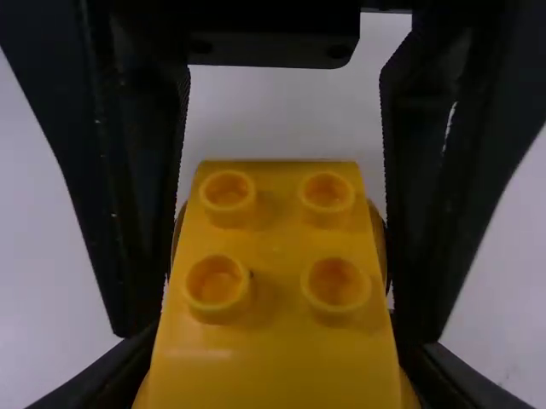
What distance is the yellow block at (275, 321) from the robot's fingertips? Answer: 4.5 cm
